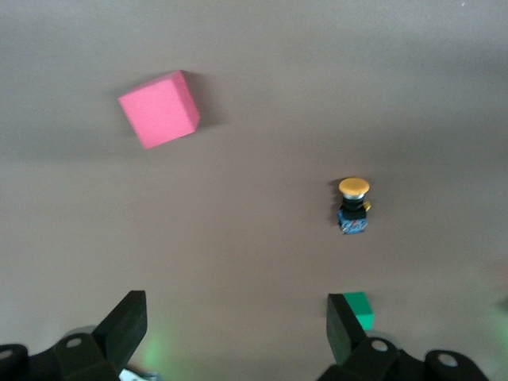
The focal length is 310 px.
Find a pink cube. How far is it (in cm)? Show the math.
Pixel: (161, 111)
Edge pixels: (148, 81), (171, 139)
Apparent size = √((171 - 148)² + (139 - 81)²) = 62 px
Physical size ≈ 6.2 cm
Depth = focal length × physical size / apparent size = 310 × 6.2 / 62 = 31.0 cm
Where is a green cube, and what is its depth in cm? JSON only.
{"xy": [357, 299], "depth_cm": 53.9}
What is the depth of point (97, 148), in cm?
39.5
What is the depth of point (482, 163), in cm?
43.4
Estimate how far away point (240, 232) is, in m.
0.473
